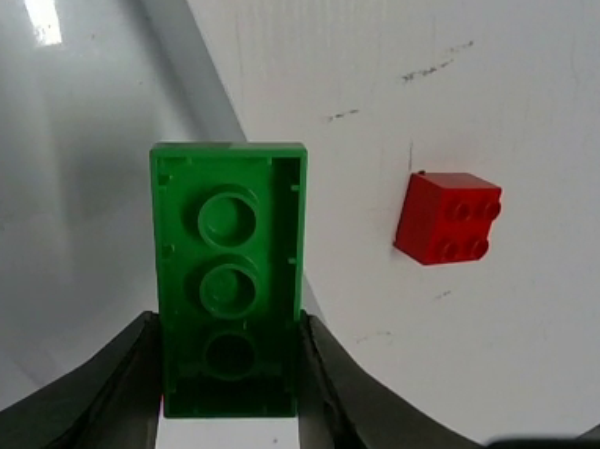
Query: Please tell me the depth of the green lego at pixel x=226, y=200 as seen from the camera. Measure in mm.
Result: About 129 mm
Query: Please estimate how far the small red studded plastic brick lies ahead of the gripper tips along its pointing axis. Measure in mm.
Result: About 78 mm
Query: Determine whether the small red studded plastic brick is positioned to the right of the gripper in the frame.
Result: Yes
